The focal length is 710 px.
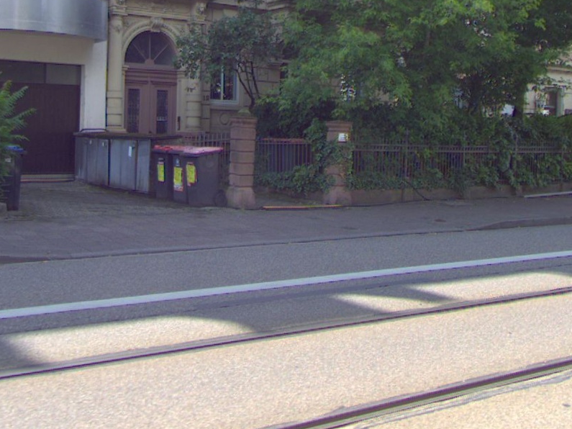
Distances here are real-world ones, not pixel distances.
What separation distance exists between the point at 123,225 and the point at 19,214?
174 centimetres

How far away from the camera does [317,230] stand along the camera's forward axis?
449 inches

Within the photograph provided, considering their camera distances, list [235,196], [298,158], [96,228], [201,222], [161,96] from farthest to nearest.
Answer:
[161,96] → [298,158] → [235,196] → [201,222] → [96,228]

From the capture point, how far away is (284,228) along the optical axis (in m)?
11.3

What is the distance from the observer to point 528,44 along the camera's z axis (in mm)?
17335

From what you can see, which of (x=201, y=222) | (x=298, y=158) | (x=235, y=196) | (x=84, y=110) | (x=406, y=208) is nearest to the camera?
(x=201, y=222)

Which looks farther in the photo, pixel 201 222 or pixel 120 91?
pixel 120 91

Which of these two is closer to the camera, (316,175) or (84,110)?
(316,175)

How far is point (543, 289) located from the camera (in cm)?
765

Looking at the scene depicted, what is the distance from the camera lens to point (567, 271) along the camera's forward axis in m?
8.80

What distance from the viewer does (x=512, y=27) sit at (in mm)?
17755

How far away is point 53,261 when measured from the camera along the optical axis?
25.7 feet

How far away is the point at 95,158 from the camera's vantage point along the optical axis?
1609 cm

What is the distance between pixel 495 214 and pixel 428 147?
10.8 ft

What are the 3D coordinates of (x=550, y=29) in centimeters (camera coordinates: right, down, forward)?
(635, -438, 1826)

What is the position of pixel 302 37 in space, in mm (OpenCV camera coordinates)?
(416, -4369, 18178)

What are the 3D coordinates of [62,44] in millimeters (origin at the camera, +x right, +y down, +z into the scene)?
(-5501, -4016, 16718)

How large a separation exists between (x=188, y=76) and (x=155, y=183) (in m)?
5.82

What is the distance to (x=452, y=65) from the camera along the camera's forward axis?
55.4 feet

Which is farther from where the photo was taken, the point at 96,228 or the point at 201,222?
the point at 201,222

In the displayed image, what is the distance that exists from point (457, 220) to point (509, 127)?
6265 mm

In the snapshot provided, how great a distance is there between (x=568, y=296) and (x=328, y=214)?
5993mm

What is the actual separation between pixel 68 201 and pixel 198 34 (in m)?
6.11
